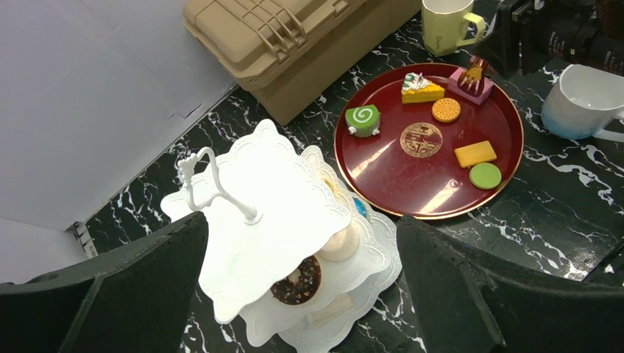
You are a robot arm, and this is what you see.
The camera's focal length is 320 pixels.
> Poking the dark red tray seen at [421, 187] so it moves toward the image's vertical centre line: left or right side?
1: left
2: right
2
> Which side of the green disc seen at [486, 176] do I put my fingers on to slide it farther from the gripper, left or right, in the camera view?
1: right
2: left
2
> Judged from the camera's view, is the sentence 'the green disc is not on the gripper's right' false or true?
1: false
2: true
1
